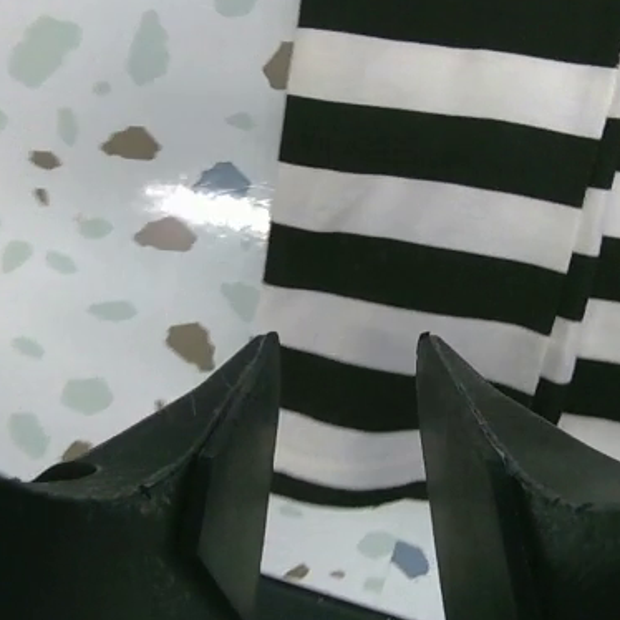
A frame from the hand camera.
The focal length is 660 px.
<question>Find the left/right offset of the cloth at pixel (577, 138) relative to the tips of the gripper. A rough figure will do.</question>
<answer>7 cm right</answer>
<question>Is the gripper going to be short of the cloth even after moving 5 cm in the direction it points? Yes or no?</question>
<answer>Yes</answer>
